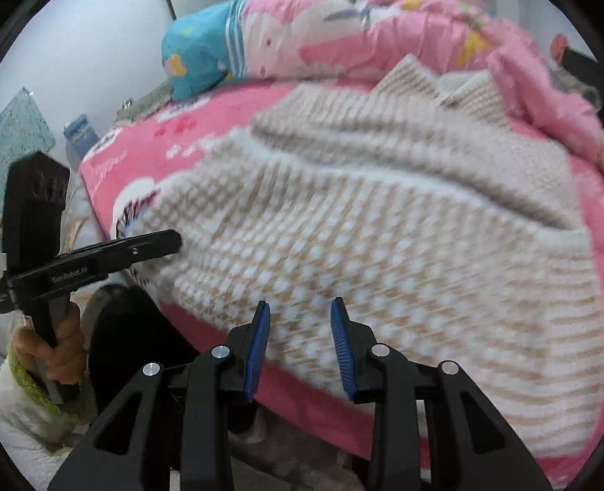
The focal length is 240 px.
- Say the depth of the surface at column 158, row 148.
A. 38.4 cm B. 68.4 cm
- A
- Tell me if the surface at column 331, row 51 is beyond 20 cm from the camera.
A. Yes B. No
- A
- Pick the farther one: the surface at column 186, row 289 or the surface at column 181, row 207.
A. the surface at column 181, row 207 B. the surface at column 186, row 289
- A
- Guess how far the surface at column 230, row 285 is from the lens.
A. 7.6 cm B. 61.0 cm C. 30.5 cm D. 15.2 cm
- D
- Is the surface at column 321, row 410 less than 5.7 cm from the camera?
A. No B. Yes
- A
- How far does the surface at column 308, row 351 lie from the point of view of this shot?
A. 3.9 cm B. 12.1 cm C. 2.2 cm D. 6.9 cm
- B
